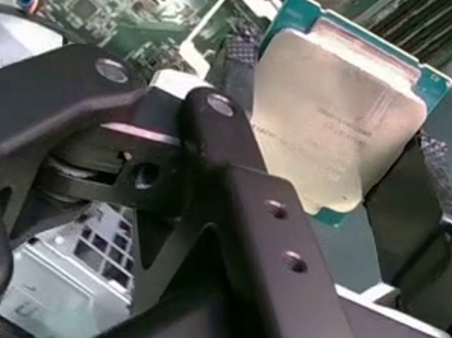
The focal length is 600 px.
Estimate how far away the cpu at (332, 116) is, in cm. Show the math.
Real size ~ 4.2 cm
Endpoints: (254, 70), (397, 155)
Apparent size = sqrt((397 - 254)**2 + (155 - 70)**2) = 166 px
Depth = focal length * real size / apparent size = 600 * 4.2 / 166 = 15.2 cm
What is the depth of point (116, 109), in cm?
10.0
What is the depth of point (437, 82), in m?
0.14
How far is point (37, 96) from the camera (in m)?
0.09
